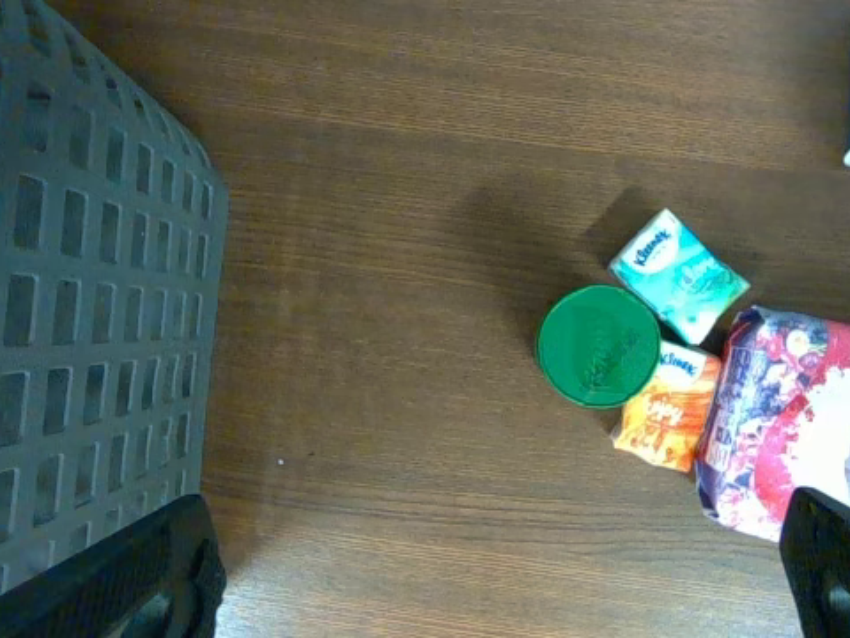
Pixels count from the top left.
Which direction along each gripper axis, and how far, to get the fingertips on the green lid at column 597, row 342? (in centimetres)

Move the gripper 5.0cm to the right, 7.5cm down and 20.3cm forward.

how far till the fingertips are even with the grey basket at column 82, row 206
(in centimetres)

17.3cm from the fingertips.

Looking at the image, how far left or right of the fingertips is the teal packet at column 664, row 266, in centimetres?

Around 10.1cm to the right.

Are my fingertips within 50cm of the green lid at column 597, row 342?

Yes

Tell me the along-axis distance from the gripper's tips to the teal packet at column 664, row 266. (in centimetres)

26.8cm or so.

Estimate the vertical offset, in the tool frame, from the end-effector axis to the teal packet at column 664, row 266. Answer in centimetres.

Go 5.6cm down.

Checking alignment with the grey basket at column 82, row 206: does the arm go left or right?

The answer is left.

